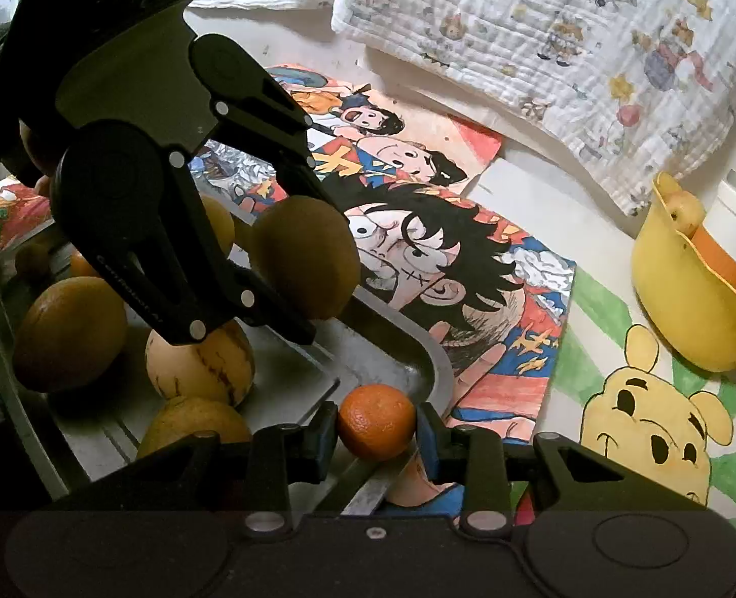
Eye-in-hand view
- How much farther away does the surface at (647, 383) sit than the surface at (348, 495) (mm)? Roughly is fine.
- 87 millimetres.
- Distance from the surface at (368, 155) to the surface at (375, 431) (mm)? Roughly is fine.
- 302 millimetres.
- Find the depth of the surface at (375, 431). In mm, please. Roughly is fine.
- 131 millimetres.
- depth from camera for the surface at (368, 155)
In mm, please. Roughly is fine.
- 364 millimetres.
